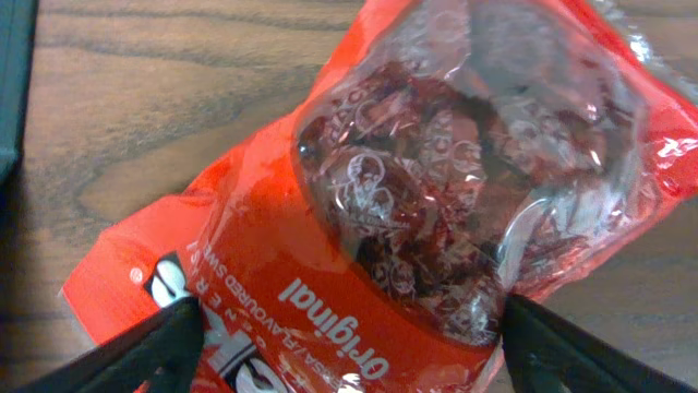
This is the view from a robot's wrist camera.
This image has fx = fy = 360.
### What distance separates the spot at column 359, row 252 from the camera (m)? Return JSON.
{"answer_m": 0.074}

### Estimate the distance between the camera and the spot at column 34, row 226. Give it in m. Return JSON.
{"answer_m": 0.110}

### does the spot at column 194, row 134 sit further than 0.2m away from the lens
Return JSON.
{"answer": false}

